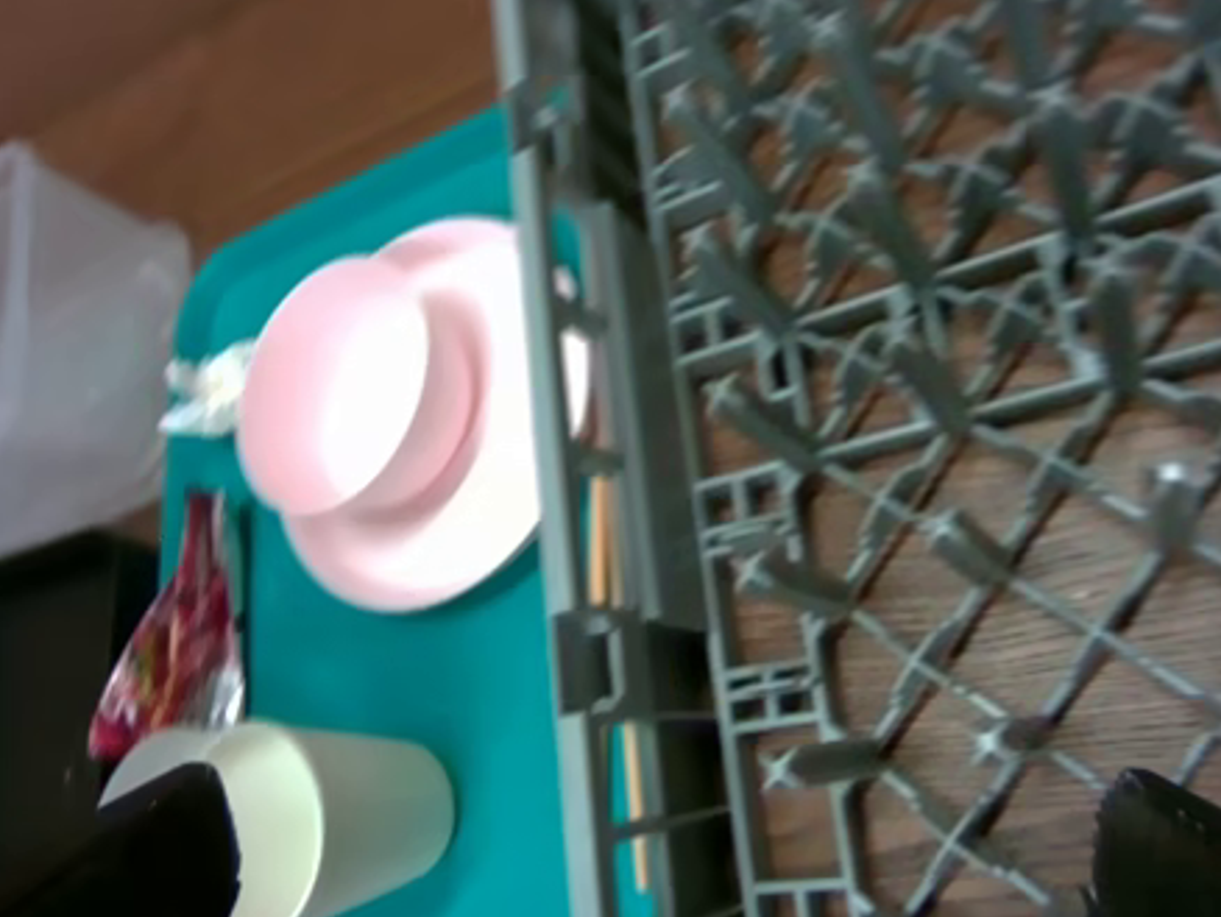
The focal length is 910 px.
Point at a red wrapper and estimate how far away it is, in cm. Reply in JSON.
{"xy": [154, 634], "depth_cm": 44.2}
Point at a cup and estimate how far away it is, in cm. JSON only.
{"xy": [321, 820], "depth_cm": 30.9}
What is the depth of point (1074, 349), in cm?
29.2
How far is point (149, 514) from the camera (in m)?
0.53
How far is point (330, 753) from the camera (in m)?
0.33
